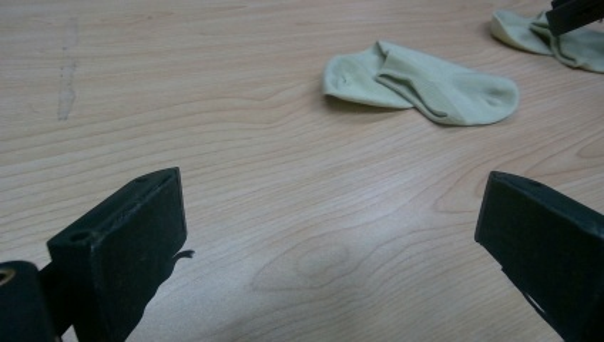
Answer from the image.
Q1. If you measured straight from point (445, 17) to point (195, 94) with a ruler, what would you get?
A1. Approximately 11 in

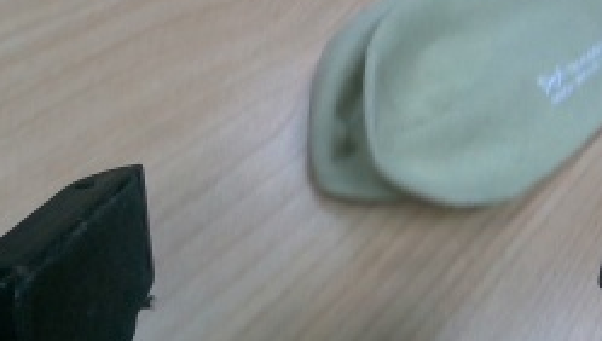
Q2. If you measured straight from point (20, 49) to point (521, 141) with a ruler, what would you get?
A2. Approximately 6 in

